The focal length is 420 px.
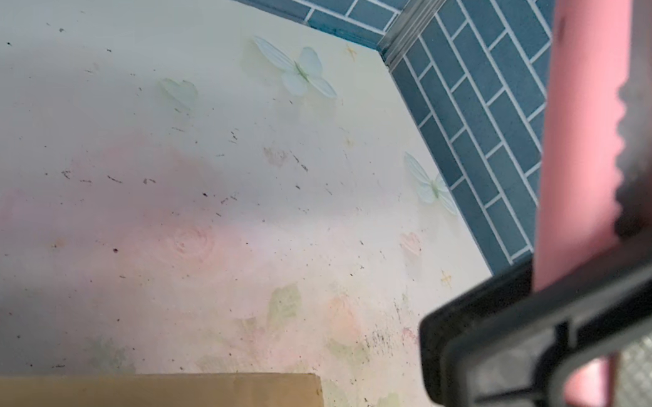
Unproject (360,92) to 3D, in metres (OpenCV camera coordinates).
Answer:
(0.055, -0.147, 0.671)

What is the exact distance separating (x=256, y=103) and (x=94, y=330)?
0.30m

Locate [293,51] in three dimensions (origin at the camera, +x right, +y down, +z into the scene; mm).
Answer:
(-39, -180, 623)

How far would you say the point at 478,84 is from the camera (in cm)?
71.5

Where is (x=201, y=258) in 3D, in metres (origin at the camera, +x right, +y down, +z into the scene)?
(-0.102, 0.046, 0.365)

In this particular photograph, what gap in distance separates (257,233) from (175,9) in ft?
0.85

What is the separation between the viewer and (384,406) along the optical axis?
0.38 m

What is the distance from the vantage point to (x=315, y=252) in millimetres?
439

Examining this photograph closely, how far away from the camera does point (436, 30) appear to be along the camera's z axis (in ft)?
2.56

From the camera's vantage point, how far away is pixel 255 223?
418 mm

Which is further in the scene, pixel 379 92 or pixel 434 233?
pixel 379 92

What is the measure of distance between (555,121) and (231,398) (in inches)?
4.79

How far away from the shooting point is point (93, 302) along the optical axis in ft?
0.99

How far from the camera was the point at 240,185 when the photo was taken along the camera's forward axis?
1.429 feet

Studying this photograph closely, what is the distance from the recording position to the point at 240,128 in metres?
0.48

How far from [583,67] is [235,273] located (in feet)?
1.13

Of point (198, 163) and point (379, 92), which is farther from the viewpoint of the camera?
point (379, 92)

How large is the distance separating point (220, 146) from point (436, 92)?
1.514 ft

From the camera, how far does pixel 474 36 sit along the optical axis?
721 millimetres

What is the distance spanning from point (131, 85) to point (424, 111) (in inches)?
20.14

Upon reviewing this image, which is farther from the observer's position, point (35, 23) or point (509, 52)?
point (509, 52)

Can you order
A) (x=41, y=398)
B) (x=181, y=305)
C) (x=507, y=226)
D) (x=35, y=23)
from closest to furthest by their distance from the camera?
1. (x=41, y=398)
2. (x=181, y=305)
3. (x=35, y=23)
4. (x=507, y=226)

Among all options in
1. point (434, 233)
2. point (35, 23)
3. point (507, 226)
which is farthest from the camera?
point (507, 226)
